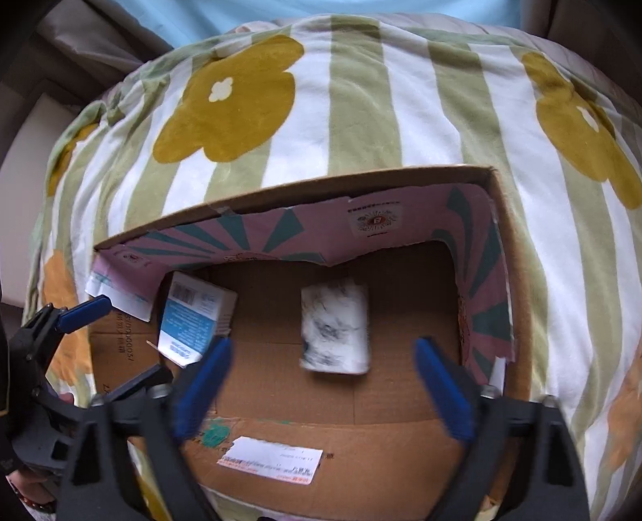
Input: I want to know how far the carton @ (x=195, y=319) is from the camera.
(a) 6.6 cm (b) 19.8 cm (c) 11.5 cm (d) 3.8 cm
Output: (b)
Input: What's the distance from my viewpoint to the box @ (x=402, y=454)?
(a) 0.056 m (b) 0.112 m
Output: (b)
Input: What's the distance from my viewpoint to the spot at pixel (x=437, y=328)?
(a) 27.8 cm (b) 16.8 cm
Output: (b)
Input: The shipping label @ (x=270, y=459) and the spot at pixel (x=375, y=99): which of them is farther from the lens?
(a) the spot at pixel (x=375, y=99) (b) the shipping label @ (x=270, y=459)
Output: (a)
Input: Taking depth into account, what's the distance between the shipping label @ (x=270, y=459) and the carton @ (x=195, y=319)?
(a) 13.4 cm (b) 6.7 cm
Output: (a)
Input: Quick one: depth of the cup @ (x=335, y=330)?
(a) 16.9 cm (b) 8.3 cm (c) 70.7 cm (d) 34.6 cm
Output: (a)
